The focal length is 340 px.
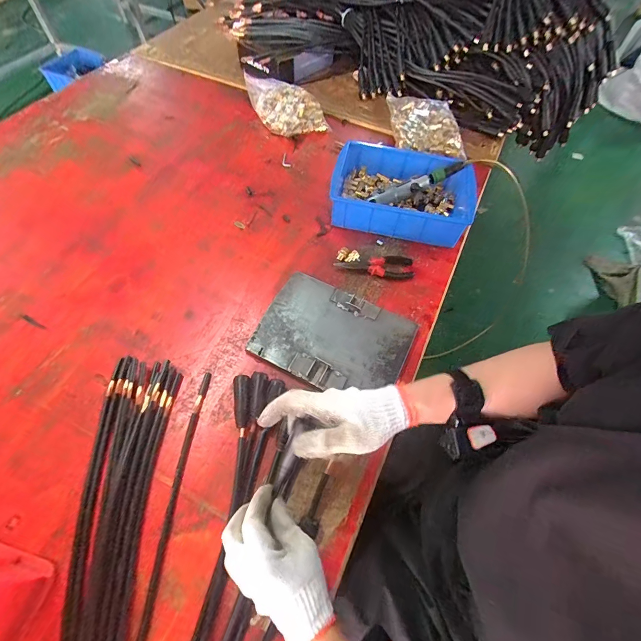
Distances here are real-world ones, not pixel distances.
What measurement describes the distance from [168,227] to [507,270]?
1551mm

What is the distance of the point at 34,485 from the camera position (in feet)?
1.539

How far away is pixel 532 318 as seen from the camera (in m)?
1.564

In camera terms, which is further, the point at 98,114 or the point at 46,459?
the point at 98,114

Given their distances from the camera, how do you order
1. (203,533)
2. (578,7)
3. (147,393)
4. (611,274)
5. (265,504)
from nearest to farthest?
(265,504) < (203,533) < (147,393) < (578,7) < (611,274)

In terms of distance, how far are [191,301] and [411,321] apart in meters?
0.412

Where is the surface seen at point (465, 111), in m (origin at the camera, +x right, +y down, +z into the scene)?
(0.404, -0.584, 0.944)

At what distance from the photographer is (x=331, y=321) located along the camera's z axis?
2.028 ft

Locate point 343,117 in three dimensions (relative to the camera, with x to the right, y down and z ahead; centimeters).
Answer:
(6.4, -57.2, 95.4)

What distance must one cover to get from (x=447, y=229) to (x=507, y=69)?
0.602m

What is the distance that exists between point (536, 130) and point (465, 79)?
10.49 inches

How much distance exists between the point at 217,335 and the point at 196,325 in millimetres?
46

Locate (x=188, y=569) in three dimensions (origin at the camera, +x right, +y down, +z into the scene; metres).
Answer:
(-0.168, 0.318, 0.432)

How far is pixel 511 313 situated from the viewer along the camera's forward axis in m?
1.595

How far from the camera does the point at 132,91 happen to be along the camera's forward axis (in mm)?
1005

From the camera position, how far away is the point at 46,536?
0.436m

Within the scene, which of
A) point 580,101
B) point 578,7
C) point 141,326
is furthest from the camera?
point 580,101

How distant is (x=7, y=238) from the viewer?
2.254 feet

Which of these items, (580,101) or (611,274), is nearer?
(580,101)

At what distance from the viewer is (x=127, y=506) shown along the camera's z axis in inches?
17.97

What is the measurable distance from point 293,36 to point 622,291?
1791 mm

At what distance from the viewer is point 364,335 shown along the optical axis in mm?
602

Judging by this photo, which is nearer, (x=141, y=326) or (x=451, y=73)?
(x=141, y=326)
